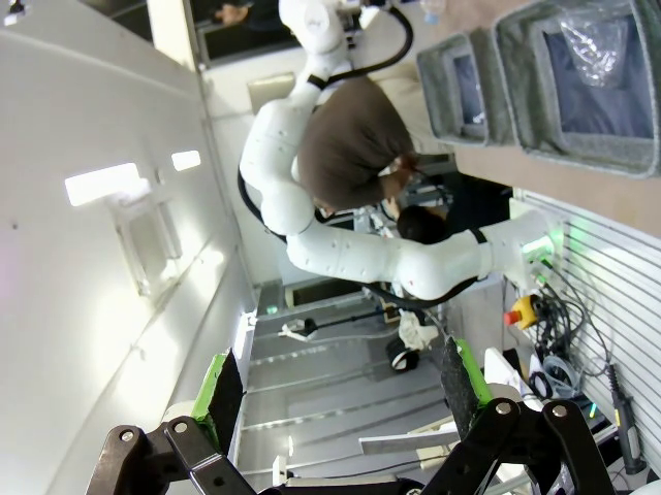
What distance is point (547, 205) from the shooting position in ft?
2.613

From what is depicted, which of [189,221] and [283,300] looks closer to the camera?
[189,221]

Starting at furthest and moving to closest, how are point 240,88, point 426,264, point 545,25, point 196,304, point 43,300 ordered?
1. point 240,88
2. point 196,304
3. point 43,300
4. point 426,264
5. point 545,25

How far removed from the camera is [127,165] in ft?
9.135

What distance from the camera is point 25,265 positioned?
1443 mm

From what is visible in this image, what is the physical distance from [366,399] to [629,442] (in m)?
3.802

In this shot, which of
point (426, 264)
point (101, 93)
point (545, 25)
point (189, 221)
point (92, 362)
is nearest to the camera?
point (545, 25)

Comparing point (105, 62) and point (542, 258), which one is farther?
point (105, 62)

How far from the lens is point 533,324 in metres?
0.928

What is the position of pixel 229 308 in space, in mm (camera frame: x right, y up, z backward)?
(-1319, -675, -4835)

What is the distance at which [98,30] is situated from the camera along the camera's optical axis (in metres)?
2.349

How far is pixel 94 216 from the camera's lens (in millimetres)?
2199

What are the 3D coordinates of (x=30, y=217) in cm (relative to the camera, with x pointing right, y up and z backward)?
(-157.4, 21.4, -153.1)

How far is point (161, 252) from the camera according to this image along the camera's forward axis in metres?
3.126

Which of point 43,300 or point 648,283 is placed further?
point 43,300

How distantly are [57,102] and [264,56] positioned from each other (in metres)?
4.443

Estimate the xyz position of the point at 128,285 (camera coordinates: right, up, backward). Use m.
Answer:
(-1.470, -0.201, -2.489)

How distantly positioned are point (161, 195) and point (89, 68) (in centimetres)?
148.9

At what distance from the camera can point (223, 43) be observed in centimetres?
544.8

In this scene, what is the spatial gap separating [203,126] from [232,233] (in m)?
1.814

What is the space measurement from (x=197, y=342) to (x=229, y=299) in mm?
1535

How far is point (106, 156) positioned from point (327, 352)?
355.5cm

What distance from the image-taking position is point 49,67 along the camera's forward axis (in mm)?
1702
